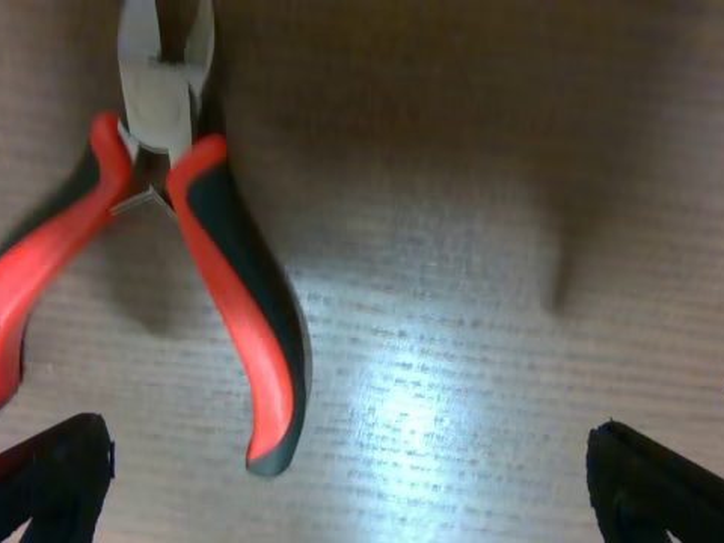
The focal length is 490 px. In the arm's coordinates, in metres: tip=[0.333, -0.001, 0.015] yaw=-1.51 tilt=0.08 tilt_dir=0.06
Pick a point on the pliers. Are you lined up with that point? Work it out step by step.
Pliers: at (245, 278)
Spot straight below the gripper: (346, 369)
Gap right in the image ≈ -0.021 m
Gap up in the image ≈ 0.028 m
Image right, in the arm's axes = (cos(yaw), sin(yaw)) = (cos(-1.51), sin(-1.51)) = (0.061, -0.998)
Image up, in the arm's axes = (-sin(yaw), cos(yaw)) = (0.998, 0.061)
Move = gap right · image right + gap up · image up = -0.021 · (0.061, -0.998) + 0.028 · (0.998, 0.061) = (0.027, 0.023) m
Target = tip + move = (0.333, -0.001) + (0.027, 0.023) = (0.360, 0.022) m
Length of the move = √(0.027² + 0.023²) = 0.035 m
Lined up (within 0.02 m)? 0.035 ≥ 0.02, so no
